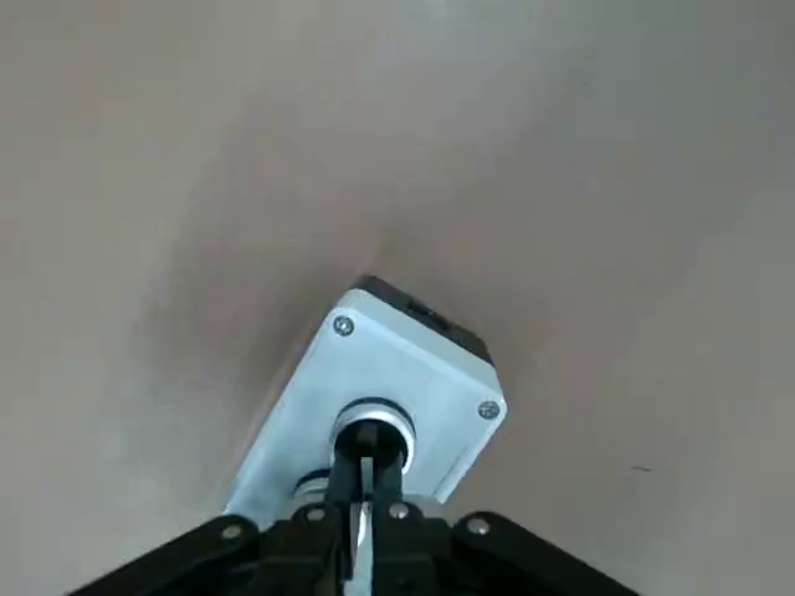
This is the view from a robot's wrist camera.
What two moves in the plane at right angles to the fingers would put the TCP in line with the dark button located at (373, 433) in centimeters?
Adjust 0.0 cm right and 1.2 cm up.
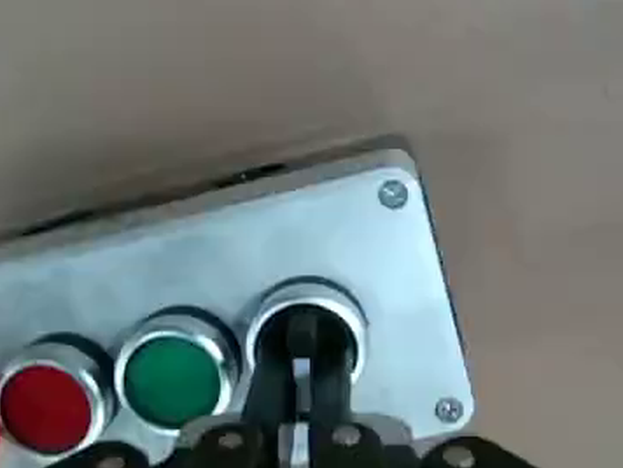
What two moves in the plane at right angles to the fingers would put the TCP in line with the control box located at (163, 293) in centimeters?
Adjust 3.6 cm left and 1.5 cm up.
